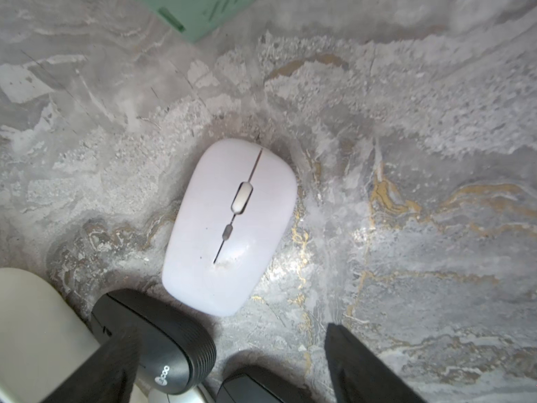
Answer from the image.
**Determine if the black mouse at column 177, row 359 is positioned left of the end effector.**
yes

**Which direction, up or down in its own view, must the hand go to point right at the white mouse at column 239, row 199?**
up

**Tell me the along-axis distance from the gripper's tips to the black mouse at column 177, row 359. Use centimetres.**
3

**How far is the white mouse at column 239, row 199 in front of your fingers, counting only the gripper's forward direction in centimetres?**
4

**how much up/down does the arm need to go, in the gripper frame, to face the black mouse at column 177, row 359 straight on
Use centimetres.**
down 7

